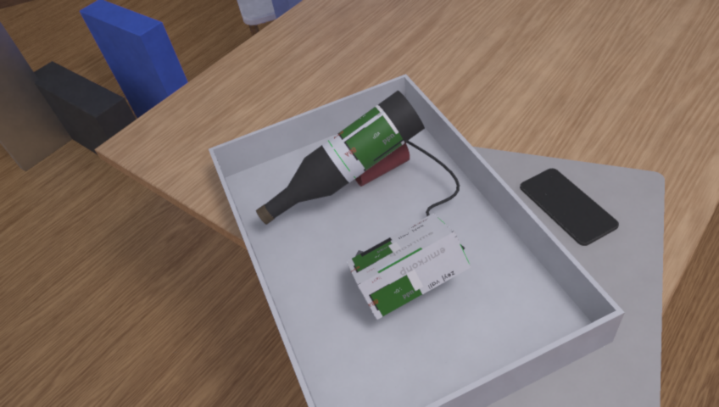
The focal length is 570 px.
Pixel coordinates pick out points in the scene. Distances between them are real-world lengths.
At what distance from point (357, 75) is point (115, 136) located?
21.05 inches

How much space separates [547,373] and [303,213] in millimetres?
469

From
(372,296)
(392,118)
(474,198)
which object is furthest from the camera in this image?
(474,198)

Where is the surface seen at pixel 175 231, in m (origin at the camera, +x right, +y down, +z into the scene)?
(-0.654, 0.101, 2.011)

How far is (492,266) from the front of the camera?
2.825 feet

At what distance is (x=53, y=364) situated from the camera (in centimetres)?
171.1

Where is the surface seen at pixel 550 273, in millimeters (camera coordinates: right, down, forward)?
(282, 103, 837)

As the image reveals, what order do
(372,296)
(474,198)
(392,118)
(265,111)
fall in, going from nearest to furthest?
(372,296) < (392,118) < (474,198) < (265,111)

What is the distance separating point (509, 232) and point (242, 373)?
100.9cm

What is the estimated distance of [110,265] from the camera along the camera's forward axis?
6.379ft

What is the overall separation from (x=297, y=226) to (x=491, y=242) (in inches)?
12.73

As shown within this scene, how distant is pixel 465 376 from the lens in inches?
29.59

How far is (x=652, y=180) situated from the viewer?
3.072 feet

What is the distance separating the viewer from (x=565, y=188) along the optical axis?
36.93 inches

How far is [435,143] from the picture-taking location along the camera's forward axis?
1060mm

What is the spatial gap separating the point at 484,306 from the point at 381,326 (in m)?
0.152

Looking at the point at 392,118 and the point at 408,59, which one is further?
the point at 408,59

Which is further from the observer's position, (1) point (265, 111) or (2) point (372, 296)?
(1) point (265, 111)

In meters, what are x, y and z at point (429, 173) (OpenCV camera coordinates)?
(0.125, -0.054, 1.010)

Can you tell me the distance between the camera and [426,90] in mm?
1176

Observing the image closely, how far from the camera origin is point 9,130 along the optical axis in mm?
2232

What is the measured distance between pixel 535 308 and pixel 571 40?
27.06 inches

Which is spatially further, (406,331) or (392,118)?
(392,118)
